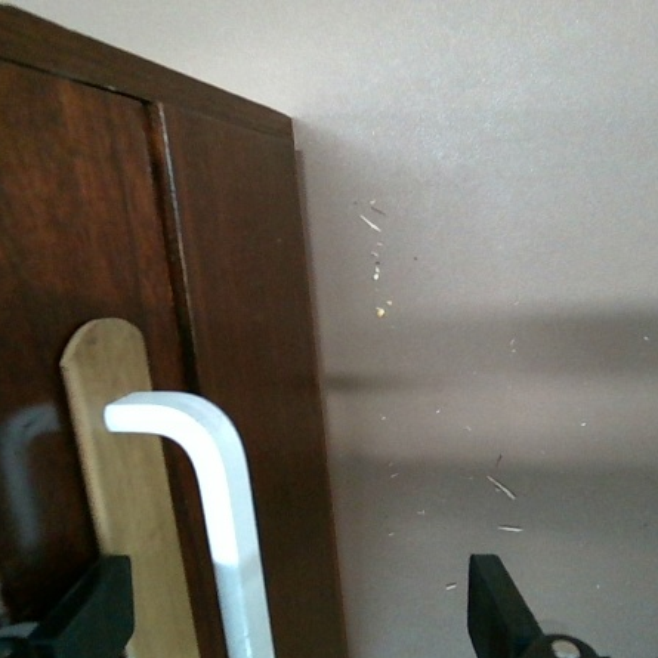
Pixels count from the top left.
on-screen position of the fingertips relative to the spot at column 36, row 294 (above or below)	Below.
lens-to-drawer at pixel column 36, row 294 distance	12.8 cm.
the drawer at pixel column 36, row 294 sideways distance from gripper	Left by 5.6 cm.
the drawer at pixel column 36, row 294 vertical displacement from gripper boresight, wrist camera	Up by 8.0 cm.
